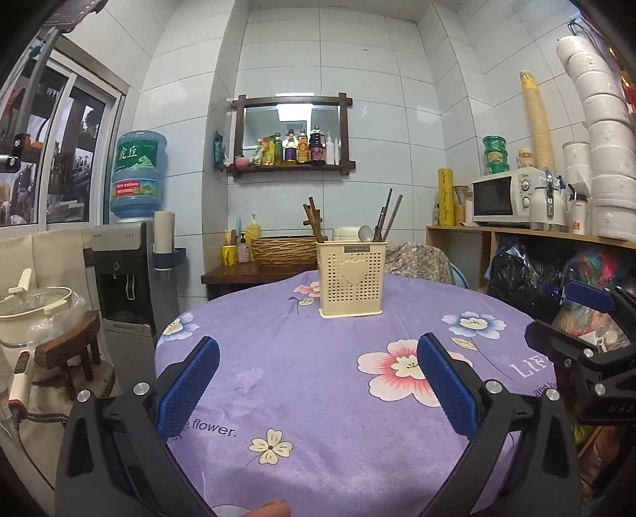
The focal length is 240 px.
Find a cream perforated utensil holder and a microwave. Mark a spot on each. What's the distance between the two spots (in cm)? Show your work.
Cream perforated utensil holder: pixel (349, 268), depth: about 48.1 cm
Microwave: pixel (502, 196), depth: about 87.7 cm
Difference across the image: about 87.5 cm
Depth difference = 87.7 - 48.1 = 39.6 cm
Total distance = sqrt(difference across the image^2 + depth difference^2) = sqrt(87.5^2 + 39.6^2) = 96.0 cm
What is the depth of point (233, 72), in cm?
116.7
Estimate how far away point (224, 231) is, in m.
1.358
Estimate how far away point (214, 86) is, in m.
0.935
